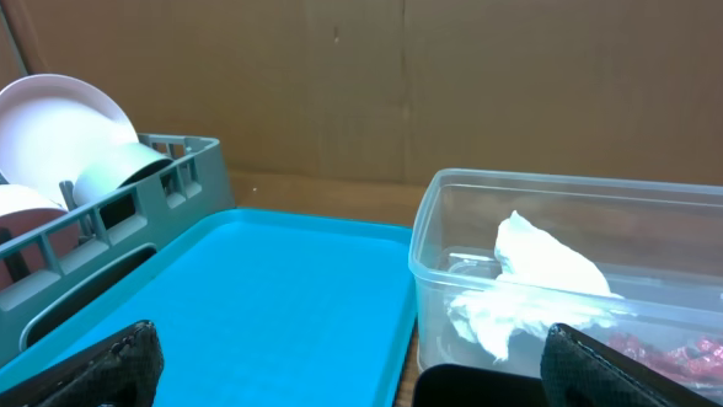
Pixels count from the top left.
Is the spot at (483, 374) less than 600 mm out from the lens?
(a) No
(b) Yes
(b) Yes
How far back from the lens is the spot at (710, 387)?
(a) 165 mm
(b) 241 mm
(b) 241 mm
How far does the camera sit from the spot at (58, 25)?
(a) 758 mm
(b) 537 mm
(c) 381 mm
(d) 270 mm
(a) 758 mm
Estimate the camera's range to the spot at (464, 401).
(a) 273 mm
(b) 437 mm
(a) 273 mm
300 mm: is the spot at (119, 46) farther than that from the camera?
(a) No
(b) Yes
(b) Yes
